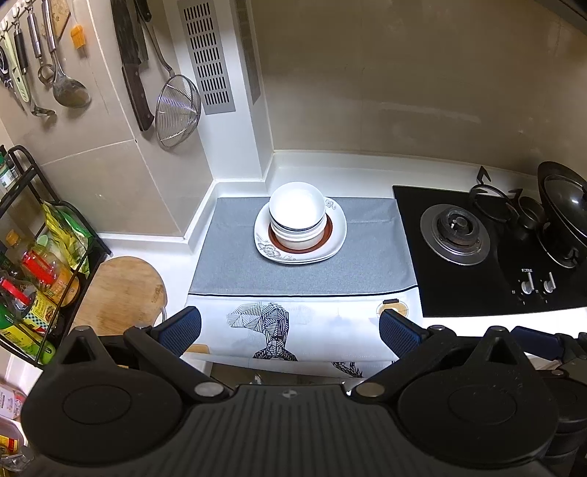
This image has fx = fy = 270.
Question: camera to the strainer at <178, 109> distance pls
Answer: about 0.470 metres

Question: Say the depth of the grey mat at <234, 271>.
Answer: about 0.622 metres

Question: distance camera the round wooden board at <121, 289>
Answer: about 0.603 metres

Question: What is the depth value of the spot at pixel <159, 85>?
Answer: about 0.435 metres

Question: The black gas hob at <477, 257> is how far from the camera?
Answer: about 0.577 metres

